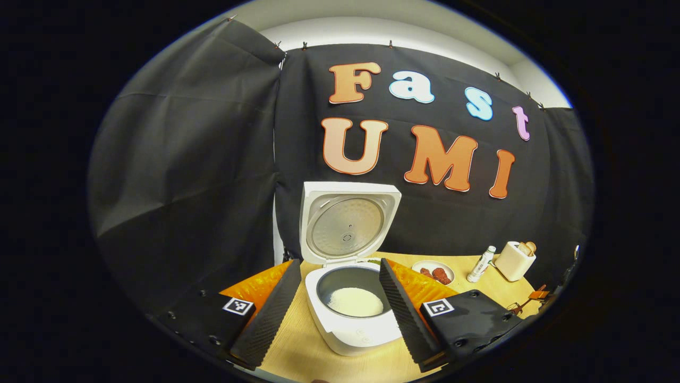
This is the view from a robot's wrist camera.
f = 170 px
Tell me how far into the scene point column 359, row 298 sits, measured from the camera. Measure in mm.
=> 410
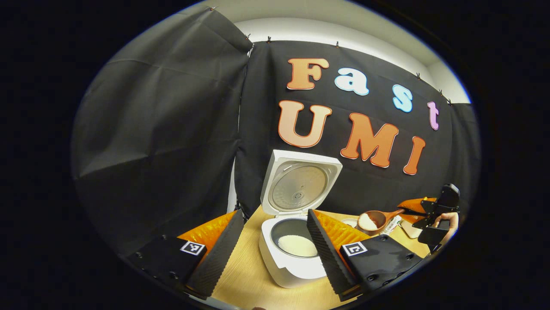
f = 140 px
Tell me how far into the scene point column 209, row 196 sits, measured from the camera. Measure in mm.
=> 750
